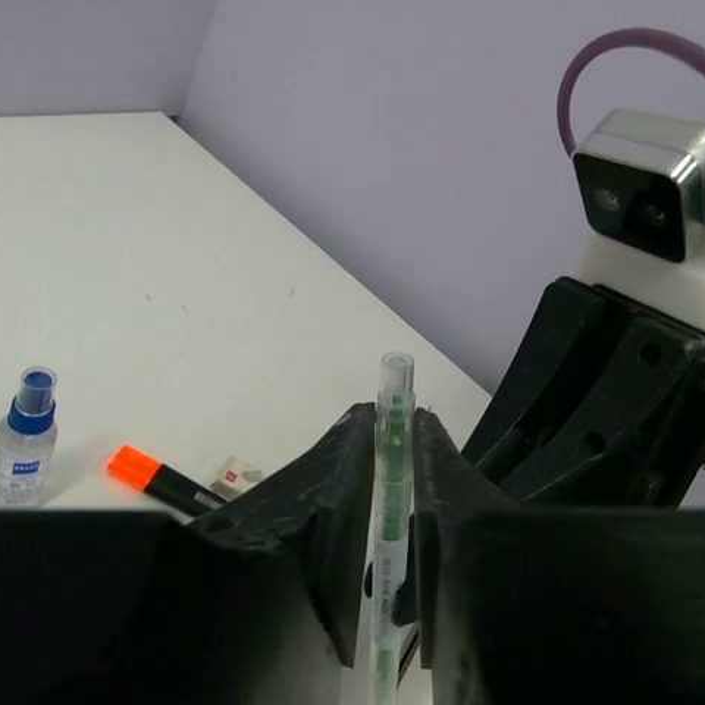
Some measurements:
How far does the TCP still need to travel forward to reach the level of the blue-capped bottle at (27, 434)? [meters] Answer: 0.094
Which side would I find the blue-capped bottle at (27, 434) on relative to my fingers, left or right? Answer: left
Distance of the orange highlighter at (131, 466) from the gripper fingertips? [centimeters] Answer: 36.1
